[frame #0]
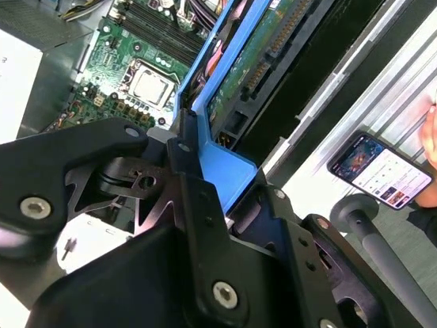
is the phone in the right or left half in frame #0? Right
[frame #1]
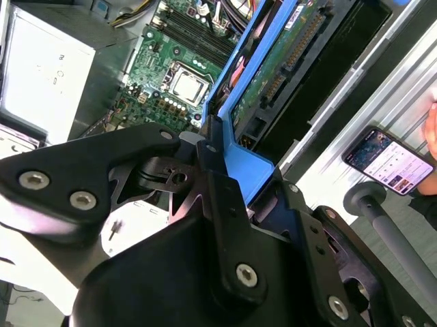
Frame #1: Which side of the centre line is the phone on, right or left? Right
